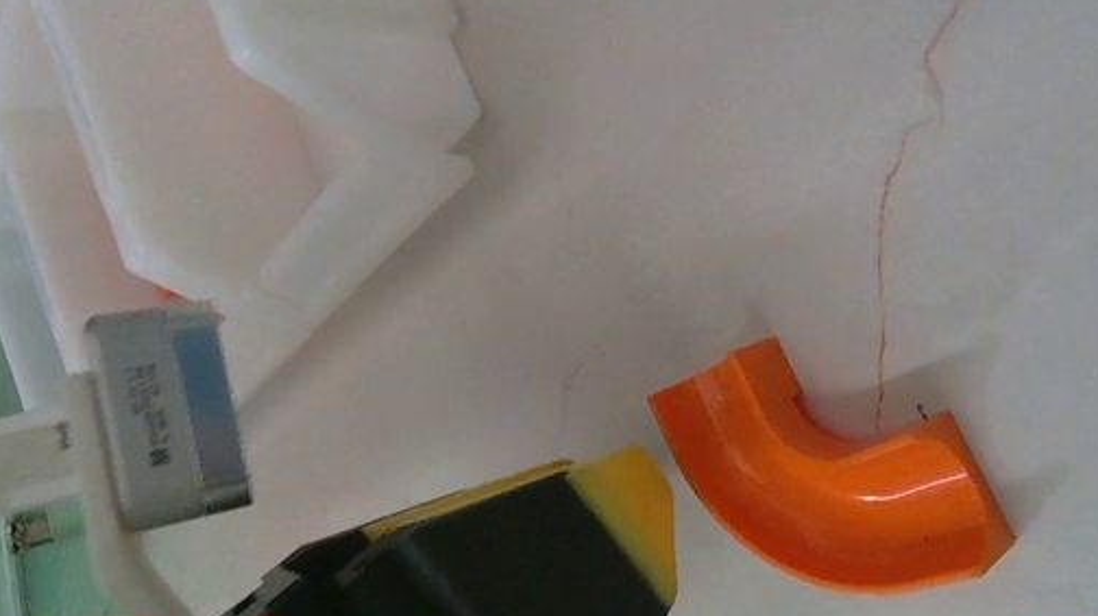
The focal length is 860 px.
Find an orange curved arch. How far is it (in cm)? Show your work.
Location: (896, 512)
Opposite edges: (651, 398), (1002, 551)
Size in the image = √((1002 − 651)² + (551 − 398)²) = 383 px
Real size ≈ 8.8 cm
Distance = focal length × real size / size in the image = 860 × 8.8 / 383 = 19.8 cm
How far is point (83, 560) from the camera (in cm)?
60.0
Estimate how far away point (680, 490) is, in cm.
24.5
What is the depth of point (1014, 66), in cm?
16.2
